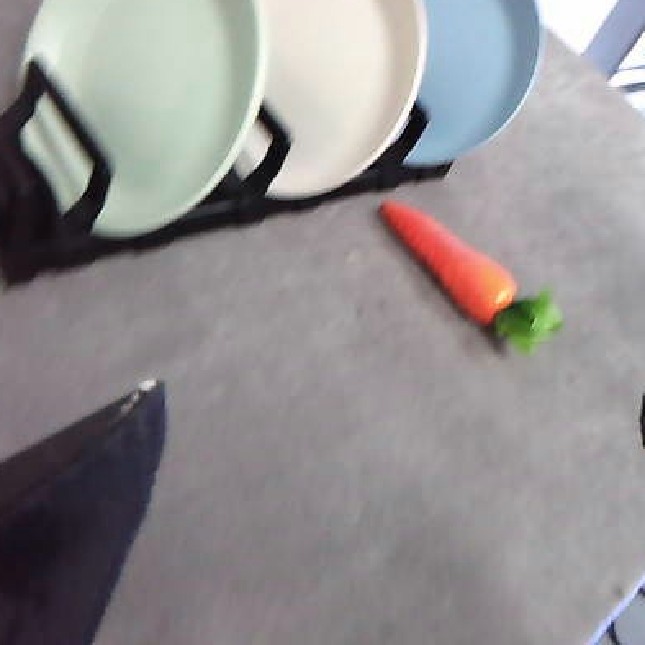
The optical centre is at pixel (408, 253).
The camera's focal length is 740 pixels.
[request] Could you work out the 3D offset from the gripper's fingertips to the carrot? Three numbers please, in centimetres, along the camera axes: x right, y down, z forward.
[reply] [5.5, -0.3, 44.4]
